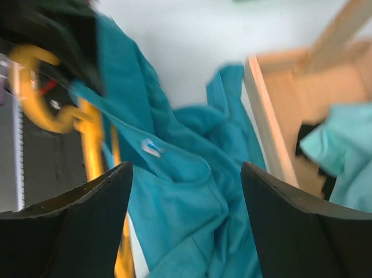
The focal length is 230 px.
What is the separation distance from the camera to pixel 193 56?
0.45 metres

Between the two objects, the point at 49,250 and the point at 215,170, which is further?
the point at 215,170

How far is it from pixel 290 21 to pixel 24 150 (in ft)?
1.90

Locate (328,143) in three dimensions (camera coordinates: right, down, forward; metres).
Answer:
(0.205, 0.005, 0.331)

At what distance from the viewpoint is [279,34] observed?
46.7cm

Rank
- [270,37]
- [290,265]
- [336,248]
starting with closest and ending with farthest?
[336,248] < [290,265] < [270,37]

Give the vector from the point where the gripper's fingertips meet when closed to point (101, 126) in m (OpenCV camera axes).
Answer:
(-0.083, -0.031, 0.072)

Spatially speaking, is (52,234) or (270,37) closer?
(52,234)

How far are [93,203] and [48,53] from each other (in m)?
0.14

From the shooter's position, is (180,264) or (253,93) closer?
(180,264)

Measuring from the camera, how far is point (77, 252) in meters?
0.08

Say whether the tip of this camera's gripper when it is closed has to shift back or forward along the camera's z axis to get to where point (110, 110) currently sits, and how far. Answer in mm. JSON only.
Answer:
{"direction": "forward", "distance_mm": 82}

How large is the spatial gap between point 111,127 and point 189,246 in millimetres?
181

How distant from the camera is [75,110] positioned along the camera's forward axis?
0.656ft

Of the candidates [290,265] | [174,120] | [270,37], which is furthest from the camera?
[270,37]

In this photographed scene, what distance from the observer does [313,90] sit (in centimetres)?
42.6

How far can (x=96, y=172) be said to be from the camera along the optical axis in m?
0.20

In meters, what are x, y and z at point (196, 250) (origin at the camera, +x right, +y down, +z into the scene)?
(0.010, 0.143, 0.292)

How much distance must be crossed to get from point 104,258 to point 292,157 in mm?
360

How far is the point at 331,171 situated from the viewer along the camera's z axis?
0.34m

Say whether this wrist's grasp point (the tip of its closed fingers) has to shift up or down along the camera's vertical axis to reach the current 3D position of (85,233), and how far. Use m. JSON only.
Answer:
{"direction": "down", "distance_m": 0.017}

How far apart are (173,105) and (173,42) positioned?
0.466 ft

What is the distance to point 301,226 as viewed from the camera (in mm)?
72

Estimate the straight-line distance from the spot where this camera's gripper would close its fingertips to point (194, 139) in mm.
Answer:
218

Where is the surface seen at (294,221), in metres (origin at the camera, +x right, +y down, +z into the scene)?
(0.036, 0.027, 0.075)

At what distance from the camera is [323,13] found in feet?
1.58

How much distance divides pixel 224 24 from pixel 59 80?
0.38m
